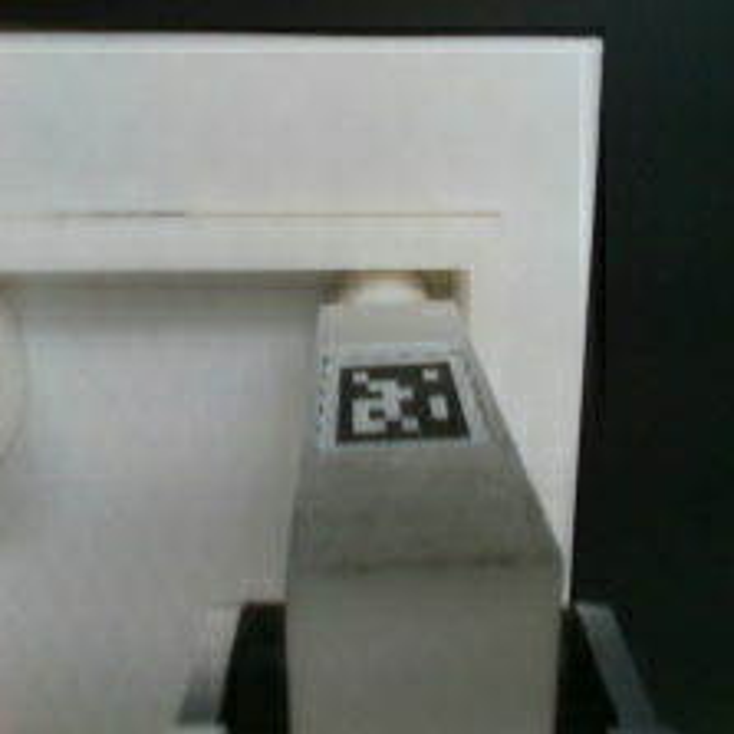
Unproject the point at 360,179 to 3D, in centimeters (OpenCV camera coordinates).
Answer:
(-0.1, -2.3, 11.1)

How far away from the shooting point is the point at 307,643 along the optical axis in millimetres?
62

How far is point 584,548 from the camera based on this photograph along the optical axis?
0.160 m

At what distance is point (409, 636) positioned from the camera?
6.2 centimetres

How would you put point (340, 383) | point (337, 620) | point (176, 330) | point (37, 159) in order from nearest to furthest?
1. point (337, 620)
2. point (340, 383)
3. point (37, 159)
4. point (176, 330)

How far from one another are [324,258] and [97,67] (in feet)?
0.165

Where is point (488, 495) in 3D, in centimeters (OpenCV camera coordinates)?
(1.6, 0.9, 6.8)

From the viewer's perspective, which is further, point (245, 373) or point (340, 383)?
point (245, 373)

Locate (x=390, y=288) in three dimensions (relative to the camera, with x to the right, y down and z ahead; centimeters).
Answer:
(0.5, -1.0, 11.9)

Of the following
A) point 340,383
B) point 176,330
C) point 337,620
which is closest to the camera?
point 337,620

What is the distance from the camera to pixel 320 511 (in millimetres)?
67

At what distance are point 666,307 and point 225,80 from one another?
123 millimetres

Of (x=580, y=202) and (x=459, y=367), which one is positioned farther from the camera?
(x=580, y=202)

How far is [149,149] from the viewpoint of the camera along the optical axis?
10.9 centimetres

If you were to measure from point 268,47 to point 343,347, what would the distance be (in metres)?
0.039

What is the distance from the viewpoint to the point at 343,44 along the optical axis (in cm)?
10.7

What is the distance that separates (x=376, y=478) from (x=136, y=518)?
0.107m

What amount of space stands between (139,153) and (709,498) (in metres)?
0.166

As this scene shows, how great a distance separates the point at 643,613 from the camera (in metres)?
0.164

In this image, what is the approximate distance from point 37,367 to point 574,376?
0.458ft

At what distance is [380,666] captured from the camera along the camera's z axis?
0.062 metres

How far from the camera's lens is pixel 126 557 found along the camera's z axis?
0.154m

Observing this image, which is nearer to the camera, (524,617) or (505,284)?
(524,617)
